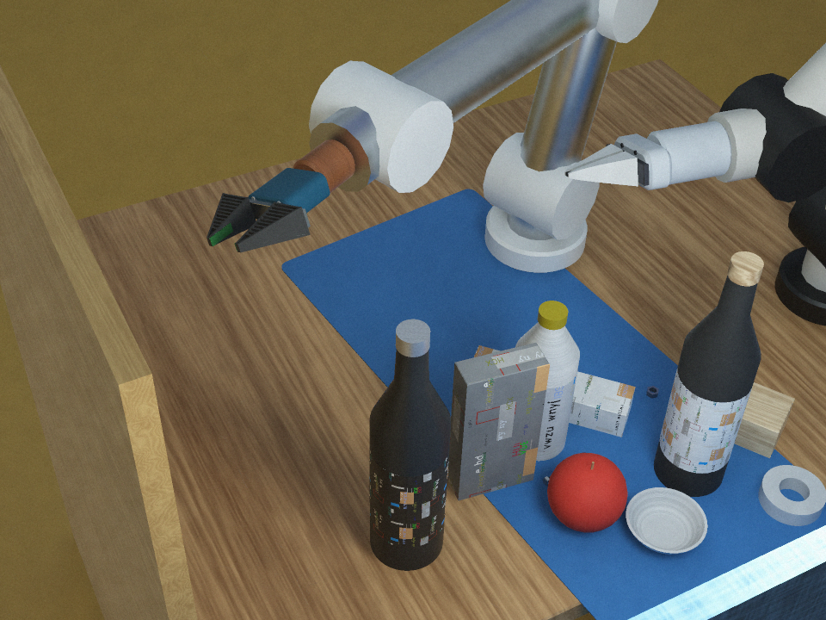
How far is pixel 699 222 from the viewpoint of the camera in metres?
1.617

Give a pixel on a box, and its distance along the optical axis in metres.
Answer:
(496, 419), 1.184 metres

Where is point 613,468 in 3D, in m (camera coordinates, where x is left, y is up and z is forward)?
(-0.205, -0.162, 1.202)

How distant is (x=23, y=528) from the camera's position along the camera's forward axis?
6.612ft

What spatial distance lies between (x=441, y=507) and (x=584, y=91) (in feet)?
1.814

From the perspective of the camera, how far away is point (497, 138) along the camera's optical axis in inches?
69.09

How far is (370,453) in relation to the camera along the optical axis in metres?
1.110

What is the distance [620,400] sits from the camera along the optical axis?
1.316m

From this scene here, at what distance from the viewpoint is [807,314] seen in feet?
4.809

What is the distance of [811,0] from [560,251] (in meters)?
2.340

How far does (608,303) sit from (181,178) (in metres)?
1.520

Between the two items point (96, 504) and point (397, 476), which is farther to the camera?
point (96, 504)

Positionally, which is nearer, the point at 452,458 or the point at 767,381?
the point at 452,458

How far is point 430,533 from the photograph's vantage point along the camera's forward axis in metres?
1.160

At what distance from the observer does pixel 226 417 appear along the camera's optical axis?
1.336m

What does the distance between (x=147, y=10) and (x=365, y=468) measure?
238.8 cm

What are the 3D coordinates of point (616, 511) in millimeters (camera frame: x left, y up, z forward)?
(-206, -204, 1190)

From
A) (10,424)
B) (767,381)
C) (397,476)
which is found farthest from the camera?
(10,424)
